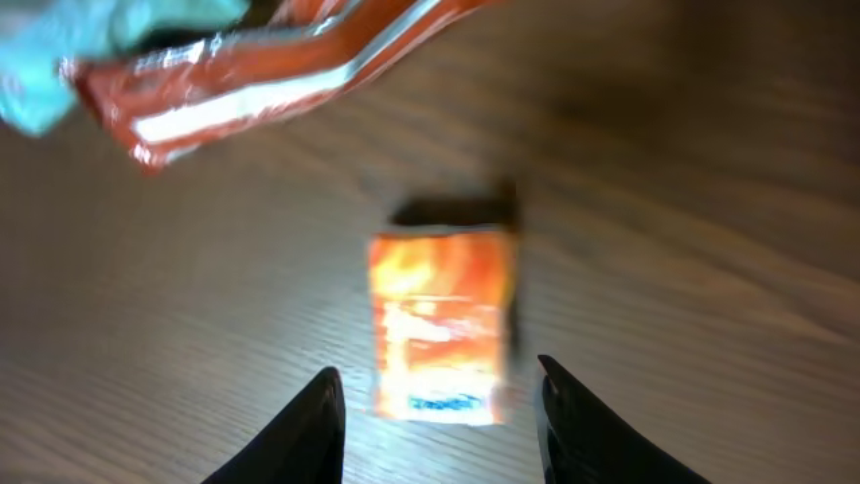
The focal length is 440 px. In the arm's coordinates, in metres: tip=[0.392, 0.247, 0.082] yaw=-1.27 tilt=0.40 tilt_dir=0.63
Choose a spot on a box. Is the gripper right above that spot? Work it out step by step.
Box: pixel (444, 323)
Where the gripper would land: (448, 334)
Error right in the image ≈ -0.001 m
Error up in the image ≈ 0.003 m
Image right, in the arm's axes = (cos(yaw), sin(yaw)) = (cos(-1.27), sin(-1.27)) = (0.296, -0.955)
Image up, in the arm's axes = (-sin(yaw), cos(yaw)) = (0.955, 0.296)
Move = error right × image right + error up × image up = -0.001 × (0.296, -0.955) + 0.003 × (0.955, 0.296) = (0.003, 0.002) m
New position = tip + move = (0.392, 0.247) + (0.003, 0.002) = (0.395, 0.249) m
Distance to move = √(0.003² + 0.002²) = 0.004 m
Lined up (within 0.02 m)? 0.004 < 0.02, so yes
